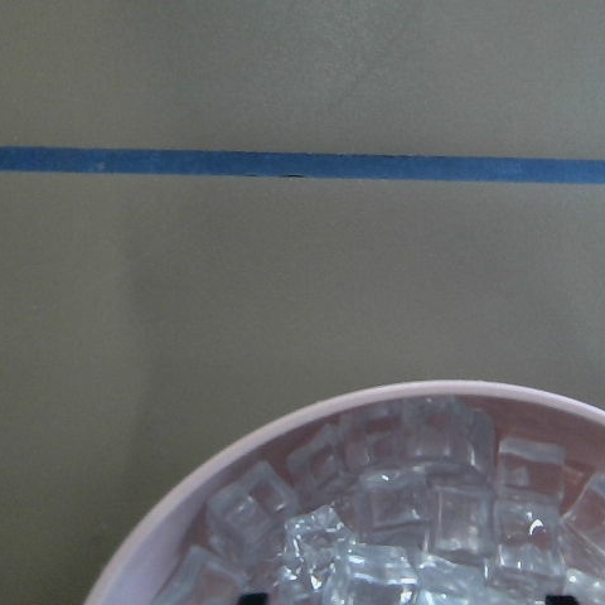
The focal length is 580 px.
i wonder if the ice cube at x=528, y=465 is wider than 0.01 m yes
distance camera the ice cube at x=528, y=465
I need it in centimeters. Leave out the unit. 19.7
